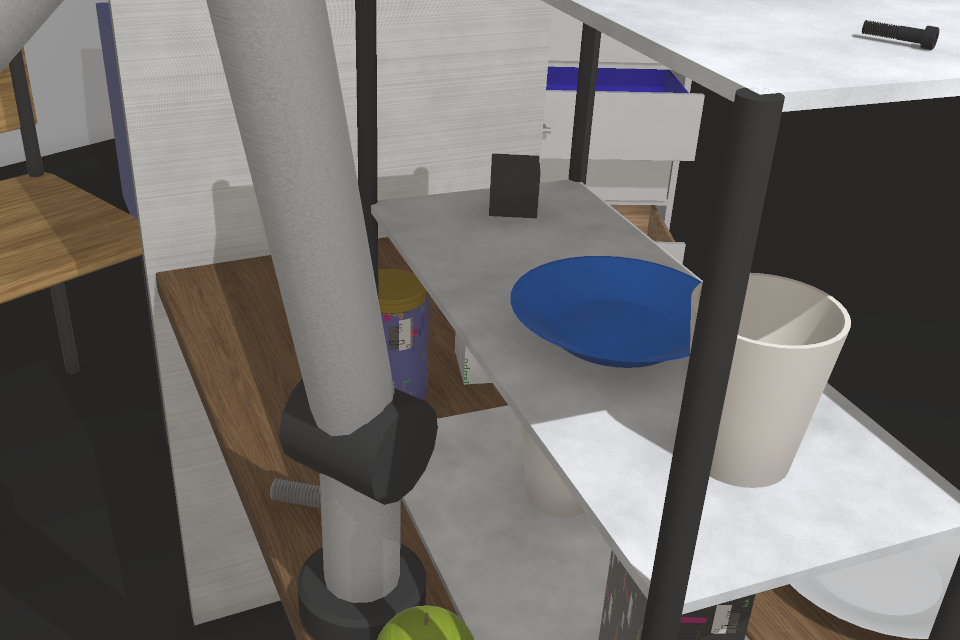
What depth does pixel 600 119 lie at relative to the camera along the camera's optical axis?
2043mm

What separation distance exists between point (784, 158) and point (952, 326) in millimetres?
1202

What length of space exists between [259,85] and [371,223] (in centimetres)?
36.5

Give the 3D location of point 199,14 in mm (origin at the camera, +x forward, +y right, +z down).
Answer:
(1157, -324, -353)

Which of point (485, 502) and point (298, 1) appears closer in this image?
point (298, 1)

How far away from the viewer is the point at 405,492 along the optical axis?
71.3 centimetres

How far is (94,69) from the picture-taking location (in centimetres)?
332.6

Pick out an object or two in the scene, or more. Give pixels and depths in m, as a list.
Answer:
- plate (608, 309): 0.713 m
- bolt (903, 33): 0.415 m

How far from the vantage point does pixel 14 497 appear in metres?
1.83

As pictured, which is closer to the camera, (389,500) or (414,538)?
(389,500)

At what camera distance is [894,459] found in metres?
0.58

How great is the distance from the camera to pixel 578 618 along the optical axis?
0.79 meters

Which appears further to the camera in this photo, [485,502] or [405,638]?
[485,502]

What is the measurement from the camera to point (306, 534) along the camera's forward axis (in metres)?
0.87

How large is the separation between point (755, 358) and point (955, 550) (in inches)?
19.57

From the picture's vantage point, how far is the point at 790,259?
9.391ft

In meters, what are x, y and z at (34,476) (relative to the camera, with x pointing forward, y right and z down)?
(1.886, -0.840, 0.295)

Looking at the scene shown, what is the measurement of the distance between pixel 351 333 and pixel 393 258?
73.2 centimetres
